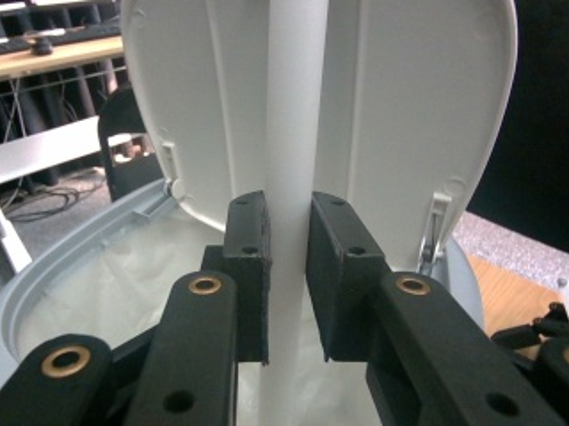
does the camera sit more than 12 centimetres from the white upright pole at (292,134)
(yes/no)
no

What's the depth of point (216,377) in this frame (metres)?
It's 0.05 metres away.

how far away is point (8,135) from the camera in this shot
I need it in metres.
Roughly 1.57 metres from the viewpoint.

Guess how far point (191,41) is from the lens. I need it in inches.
Depth: 7 inches.

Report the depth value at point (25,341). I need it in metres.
Roughly 0.15 metres from the viewpoint.

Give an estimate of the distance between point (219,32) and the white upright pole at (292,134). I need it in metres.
approx 0.10 metres

